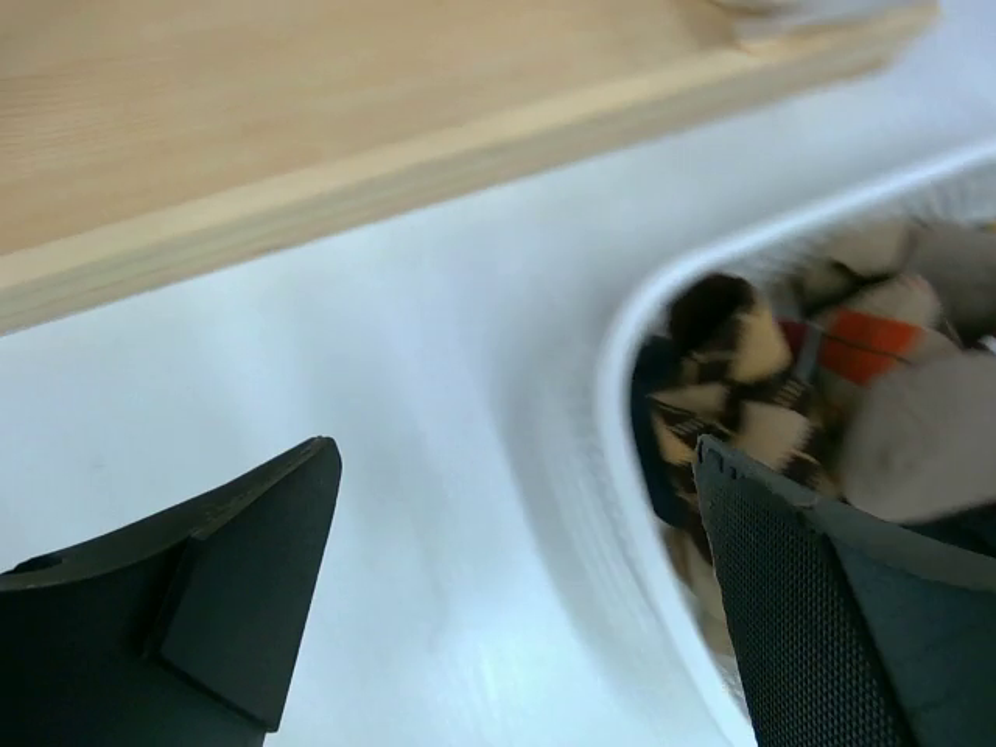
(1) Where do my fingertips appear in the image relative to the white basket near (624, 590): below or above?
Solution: above
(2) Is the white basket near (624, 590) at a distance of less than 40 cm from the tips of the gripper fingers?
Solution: yes
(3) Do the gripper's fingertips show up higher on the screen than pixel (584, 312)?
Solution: no
